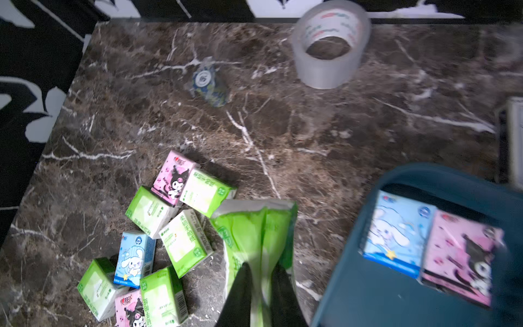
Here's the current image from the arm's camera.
[request] the blue pack at x=137, y=245, width
Use cm. A rough figure will do.
[reply] 5 centimeters
[request] Tell me which of the lime-green pack at x=162, y=292 and the pink Kuromi pack at x=462, y=244 sits nearer to the lens.
[reply] the pink Kuromi pack
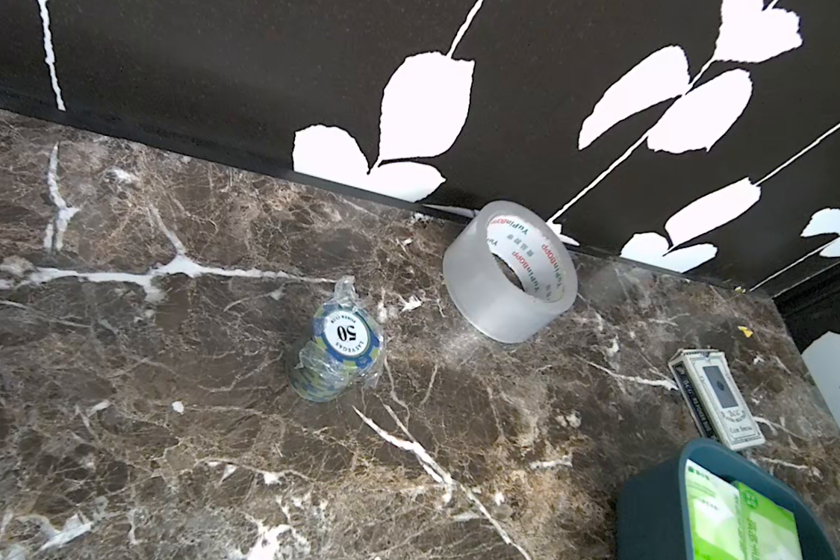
[request] the translucent grey tape roll at x=507, y=234, width
Use cm. A rough figure will do.
[reply] 9 centimeters
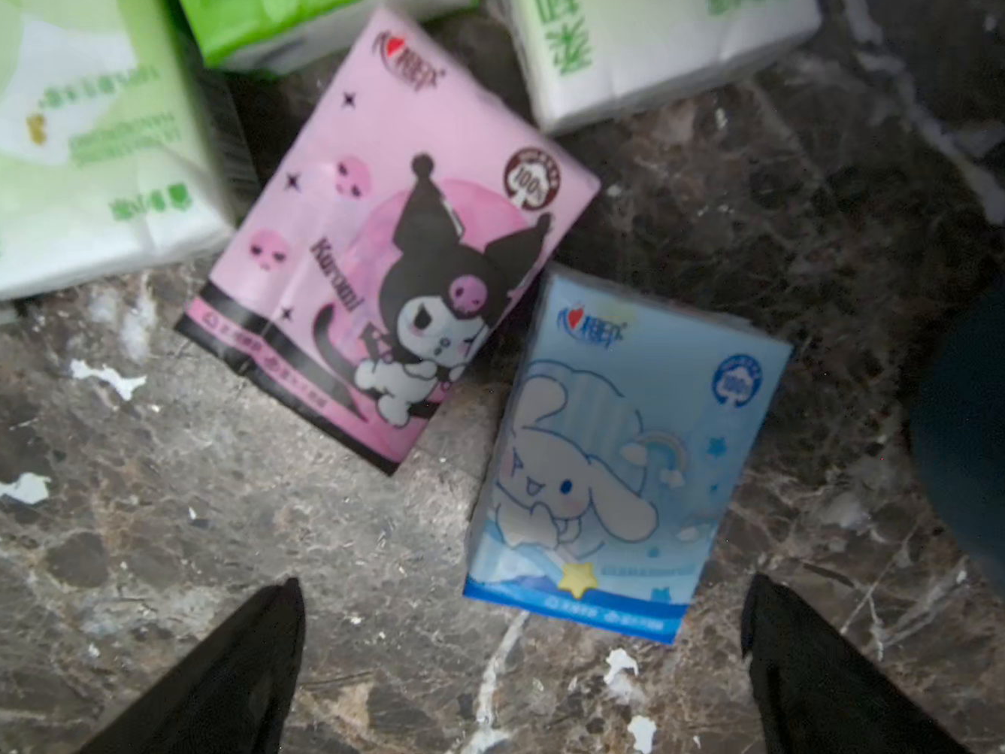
[request] the blue-and-white pack at x=637, y=408, width
Use cm. A rough figure will do.
[reply] 5 centimeters
